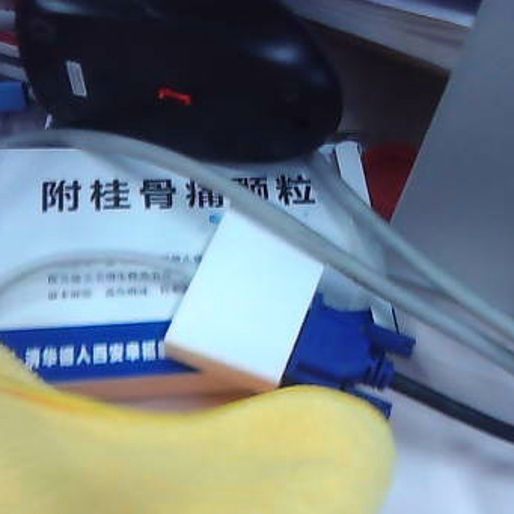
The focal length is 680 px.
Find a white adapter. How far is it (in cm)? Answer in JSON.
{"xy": [240, 300], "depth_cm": 22.2}
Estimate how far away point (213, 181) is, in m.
0.231
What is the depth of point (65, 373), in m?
0.221
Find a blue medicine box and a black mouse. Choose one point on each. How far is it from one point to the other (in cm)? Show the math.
Blue medicine box: at (142, 238), depth ≈ 24.3 cm
Black mouse: at (172, 73), depth ≈ 23.1 cm
Gap across the image ≈ 5.5 cm
Depth gap = 24.3 - 23.1 = 1.2 cm
Total distance = √(gap across the image² + depth gap²) = √(5.5² + 1.2²) = 5.6 cm
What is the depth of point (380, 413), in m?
0.213
